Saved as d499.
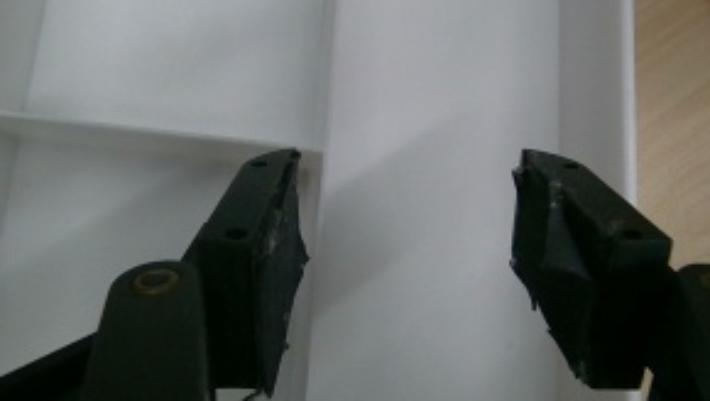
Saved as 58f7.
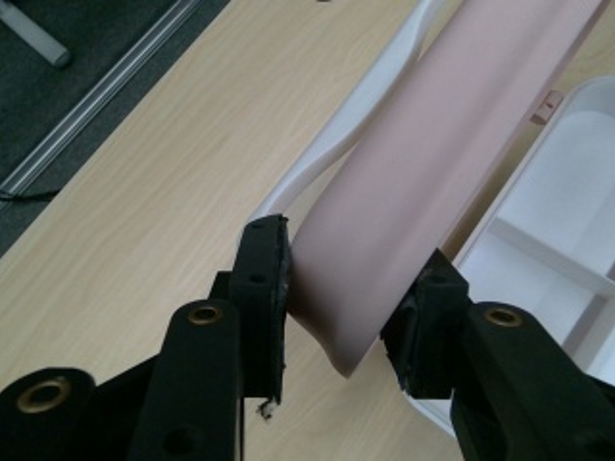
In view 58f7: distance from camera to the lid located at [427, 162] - 0.088 metres
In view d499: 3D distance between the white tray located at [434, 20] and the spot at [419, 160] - 0.043 metres
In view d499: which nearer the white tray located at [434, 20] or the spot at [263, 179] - The spot at [263, 179]
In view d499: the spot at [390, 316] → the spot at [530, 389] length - 0.046 metres
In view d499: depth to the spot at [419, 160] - 0.156 metres
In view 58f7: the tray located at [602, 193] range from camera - 0.246 metres
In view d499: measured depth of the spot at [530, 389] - 0.155 metres
